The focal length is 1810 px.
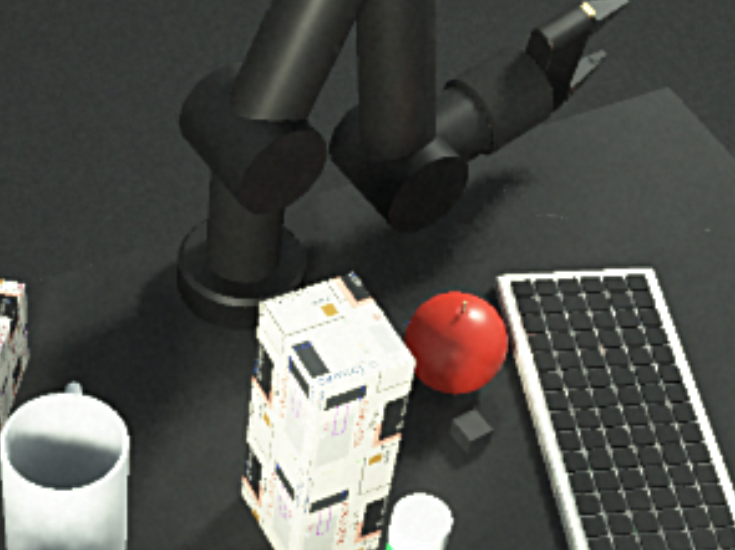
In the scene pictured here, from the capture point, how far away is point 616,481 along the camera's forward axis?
129.7cm

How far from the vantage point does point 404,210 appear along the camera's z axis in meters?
1.362

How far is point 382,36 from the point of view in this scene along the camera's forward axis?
49.68 inches

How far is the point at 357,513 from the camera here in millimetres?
1206

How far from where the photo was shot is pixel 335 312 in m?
1.126

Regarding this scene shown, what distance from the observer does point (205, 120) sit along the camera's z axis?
1.274m

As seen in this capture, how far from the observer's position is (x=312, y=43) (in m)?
1.223
